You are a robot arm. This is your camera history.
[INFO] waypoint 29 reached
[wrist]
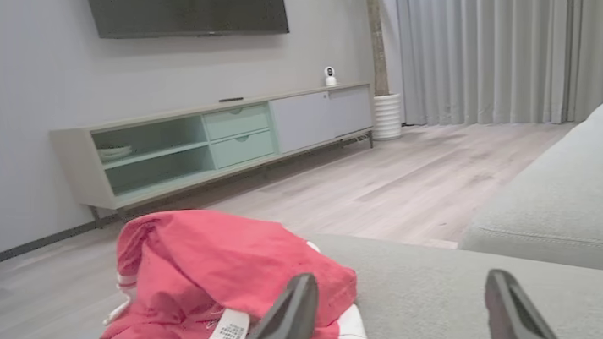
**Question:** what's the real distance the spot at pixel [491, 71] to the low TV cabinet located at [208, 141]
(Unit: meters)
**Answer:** 2.59 m

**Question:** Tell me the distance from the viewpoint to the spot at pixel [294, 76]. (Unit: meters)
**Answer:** 3.31 m

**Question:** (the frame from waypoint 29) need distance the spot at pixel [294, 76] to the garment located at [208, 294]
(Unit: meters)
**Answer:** 3.06 m

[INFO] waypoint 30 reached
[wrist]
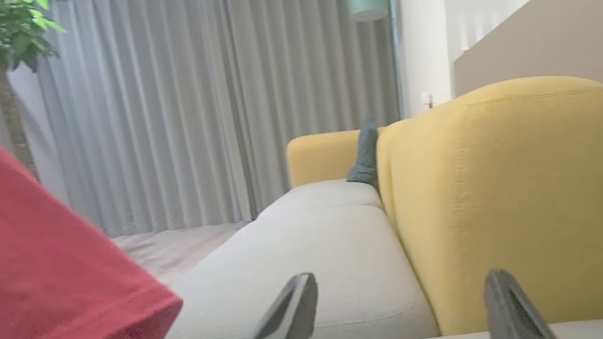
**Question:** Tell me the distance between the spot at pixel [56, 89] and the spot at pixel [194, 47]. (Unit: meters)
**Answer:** 1.22 m

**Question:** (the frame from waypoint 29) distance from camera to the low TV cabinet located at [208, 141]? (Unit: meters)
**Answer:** 2.42 m

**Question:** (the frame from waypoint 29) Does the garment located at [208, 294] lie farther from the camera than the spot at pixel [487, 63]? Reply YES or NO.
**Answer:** NO

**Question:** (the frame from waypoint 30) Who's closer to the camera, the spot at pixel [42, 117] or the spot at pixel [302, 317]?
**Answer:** the spot at pixel [302, 317]

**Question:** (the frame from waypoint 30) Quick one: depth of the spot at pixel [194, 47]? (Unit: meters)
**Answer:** 3.98 m

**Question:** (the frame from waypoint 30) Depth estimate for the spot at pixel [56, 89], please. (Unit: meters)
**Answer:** 4.13 m

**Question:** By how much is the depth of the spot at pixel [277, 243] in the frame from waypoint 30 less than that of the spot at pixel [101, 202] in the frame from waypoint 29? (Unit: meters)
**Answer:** 1.02 m

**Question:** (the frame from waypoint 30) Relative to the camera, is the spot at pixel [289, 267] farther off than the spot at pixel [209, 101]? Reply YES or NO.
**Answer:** NO

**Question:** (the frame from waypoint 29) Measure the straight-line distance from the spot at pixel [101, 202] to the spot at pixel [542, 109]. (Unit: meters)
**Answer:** 3.27 m

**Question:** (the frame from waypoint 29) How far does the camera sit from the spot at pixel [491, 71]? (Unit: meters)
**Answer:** 3.65 m

